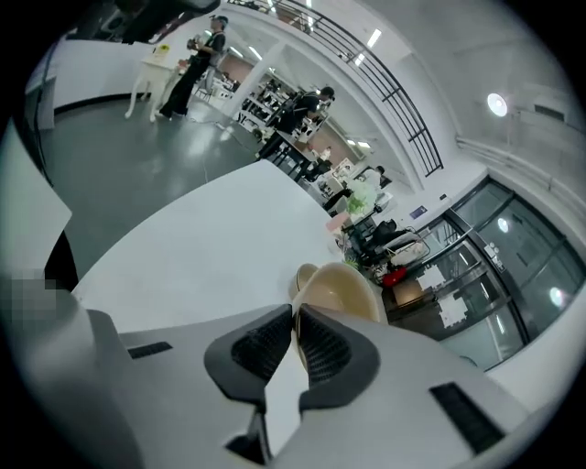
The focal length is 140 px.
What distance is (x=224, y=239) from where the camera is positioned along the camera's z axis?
292mm

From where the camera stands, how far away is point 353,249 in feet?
11.41

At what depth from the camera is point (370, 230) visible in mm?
4552

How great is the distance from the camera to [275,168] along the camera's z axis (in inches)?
27.29

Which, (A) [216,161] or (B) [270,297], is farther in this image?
(A) [216,161]

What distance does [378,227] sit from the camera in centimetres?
282.8

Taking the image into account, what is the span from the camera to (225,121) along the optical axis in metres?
2.68

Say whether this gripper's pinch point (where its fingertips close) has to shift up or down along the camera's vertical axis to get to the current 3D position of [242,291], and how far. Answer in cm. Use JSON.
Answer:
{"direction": "down", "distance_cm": 5.5}

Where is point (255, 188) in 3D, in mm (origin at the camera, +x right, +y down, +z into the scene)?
(-150, -178, 473)

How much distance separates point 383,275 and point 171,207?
4007mm

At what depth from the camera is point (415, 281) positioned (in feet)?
9.23

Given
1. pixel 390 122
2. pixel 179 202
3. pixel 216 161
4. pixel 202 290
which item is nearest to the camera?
pixel 202 290

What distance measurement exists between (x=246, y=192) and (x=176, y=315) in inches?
15.02

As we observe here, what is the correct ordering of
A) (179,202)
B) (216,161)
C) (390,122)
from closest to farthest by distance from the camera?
(179,202), (216,161), (390,122)

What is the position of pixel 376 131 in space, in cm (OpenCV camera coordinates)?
(229.7, -305.8, 309.5)

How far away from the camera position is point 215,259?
0.26 meters

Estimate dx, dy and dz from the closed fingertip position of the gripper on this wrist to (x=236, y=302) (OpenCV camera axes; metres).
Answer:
(-0.107, 0.071, 0.132)

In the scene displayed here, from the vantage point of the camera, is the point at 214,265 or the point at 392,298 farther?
the point at 392,298

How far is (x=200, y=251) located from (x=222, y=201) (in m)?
0.16

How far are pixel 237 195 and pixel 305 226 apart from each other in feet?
0.94

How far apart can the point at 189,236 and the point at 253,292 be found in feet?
0.57

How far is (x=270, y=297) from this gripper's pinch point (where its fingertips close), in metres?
0.21

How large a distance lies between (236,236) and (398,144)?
4802mm

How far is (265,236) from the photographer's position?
38.4cm

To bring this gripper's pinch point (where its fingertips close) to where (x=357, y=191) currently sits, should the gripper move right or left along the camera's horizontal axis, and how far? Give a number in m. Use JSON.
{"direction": "right", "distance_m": 0.275}

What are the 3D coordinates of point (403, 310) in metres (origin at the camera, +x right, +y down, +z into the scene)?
(2.587, 1.781, 2.659)

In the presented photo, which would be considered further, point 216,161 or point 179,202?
point 216,161
